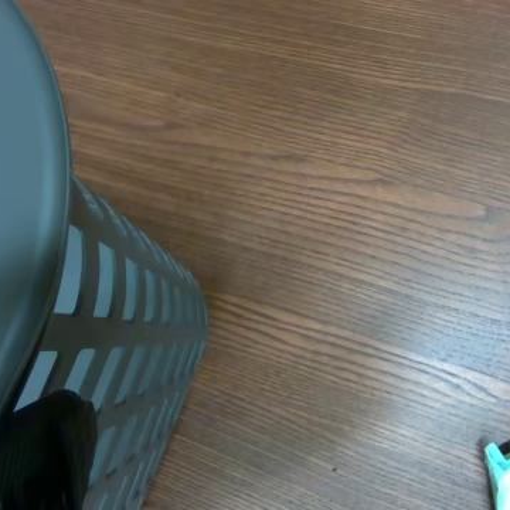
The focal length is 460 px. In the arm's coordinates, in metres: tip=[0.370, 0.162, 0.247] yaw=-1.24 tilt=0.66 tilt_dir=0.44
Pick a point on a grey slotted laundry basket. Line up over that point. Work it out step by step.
Grey slotted laundry basket: pixel (16, 285)
Going straight down, the gripper lands at: (337, 369)
Error right in the picture ≈ -0.052 m
Error up in the picture ≈ 0.025 m
Picture right, in the arm's axes = (cos(yaw), sin(yaw)) = (cos(-1.24), sin(-1.24)) = (0.325, -0.946)
Picture up, in the arm's axes = (-sin(yaw), cos(yaw)) = (0.946, 0.325)
Move = error right × picture right + error up × picture up = -0.052 × (0.325, -0.946) + 0.025 × (0.946, 0.325) = (0.007, 0.057) m
Goal = tip + move = (0.370, 0.162) + (0.007, 0.057) = (0.377, 0.219) m
Distance to move = √(0.007² + 0.057²) = 0.057 m
Lined up to begin with (within 0.02 m)? 0.057 ≥ 0.02, so no
